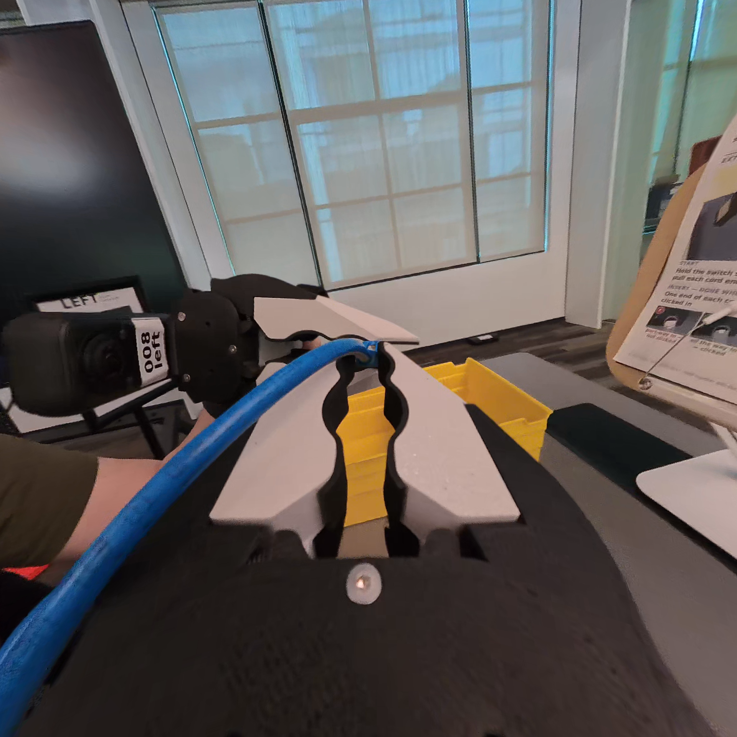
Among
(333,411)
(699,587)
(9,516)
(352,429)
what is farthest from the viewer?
(352,429)

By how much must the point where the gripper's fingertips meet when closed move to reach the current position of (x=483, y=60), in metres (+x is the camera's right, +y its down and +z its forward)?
(0.944, -2.507, 2.371)

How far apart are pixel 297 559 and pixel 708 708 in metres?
0.332

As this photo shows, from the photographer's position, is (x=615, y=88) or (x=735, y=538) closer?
(x=735, y=538)

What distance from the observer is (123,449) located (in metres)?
2.206

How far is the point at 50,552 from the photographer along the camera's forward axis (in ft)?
1.006

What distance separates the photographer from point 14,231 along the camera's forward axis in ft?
3.665

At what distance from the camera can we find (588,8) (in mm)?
2388

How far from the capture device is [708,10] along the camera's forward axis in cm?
268.6

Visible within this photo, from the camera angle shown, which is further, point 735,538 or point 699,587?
point 735,538

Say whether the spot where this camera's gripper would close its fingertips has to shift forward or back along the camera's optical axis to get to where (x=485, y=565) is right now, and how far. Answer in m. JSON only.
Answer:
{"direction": "back", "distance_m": 0.101}

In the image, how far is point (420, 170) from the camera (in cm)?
270.1

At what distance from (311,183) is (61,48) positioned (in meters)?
1.756

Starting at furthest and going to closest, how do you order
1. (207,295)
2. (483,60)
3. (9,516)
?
1. (483,60)
2. (9,516)
3. (207,295)

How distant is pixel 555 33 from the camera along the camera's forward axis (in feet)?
8.129

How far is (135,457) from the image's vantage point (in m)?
2.087

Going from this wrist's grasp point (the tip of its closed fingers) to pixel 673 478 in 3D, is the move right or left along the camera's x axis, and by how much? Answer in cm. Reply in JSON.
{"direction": "right", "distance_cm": 36.0}

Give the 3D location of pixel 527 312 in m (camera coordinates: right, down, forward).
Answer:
(1.651, -0.578, 3.201)

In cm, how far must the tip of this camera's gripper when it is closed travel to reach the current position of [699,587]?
36.1

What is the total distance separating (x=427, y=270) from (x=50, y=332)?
3.068 metres

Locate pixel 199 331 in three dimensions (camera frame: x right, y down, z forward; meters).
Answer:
(-0.107, -0.023, 0.197)

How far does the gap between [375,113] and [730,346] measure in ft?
10.046

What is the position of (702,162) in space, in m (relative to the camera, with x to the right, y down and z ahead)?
(2.897, -1.782, 2.681)

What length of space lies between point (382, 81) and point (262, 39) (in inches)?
35.98

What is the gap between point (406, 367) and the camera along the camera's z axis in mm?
115

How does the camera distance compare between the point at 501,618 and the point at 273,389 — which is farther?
the point at 273,389

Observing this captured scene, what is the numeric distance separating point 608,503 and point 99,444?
120.63 inches
